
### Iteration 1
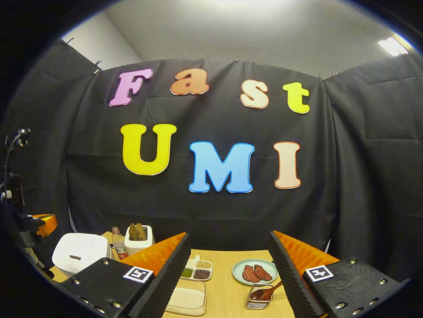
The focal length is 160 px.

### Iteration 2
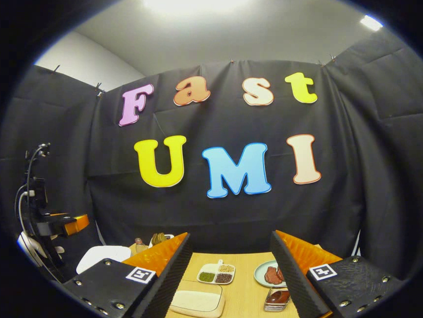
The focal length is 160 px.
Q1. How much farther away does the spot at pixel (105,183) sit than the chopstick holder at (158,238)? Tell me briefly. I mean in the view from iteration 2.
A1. Close to 12.0 in.

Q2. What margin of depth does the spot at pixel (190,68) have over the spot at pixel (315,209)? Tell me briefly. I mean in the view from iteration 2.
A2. 10.3 in.

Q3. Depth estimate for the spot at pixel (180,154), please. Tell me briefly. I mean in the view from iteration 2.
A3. Maybe 33.4 in.

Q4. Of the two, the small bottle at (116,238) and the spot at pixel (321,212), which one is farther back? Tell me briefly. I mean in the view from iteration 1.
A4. Looks like the spot at pixel (321,212).

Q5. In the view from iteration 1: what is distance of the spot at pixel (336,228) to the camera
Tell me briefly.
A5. It's about 25.1 in away.

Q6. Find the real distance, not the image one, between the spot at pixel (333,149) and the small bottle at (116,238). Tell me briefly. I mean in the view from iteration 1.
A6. The distance is about 52.4 in.

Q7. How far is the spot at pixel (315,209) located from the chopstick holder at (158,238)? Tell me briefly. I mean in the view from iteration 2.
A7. The distance is about 32.3 in.

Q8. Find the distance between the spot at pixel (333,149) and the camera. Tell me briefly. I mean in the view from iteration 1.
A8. Estimated at 32.2 in.

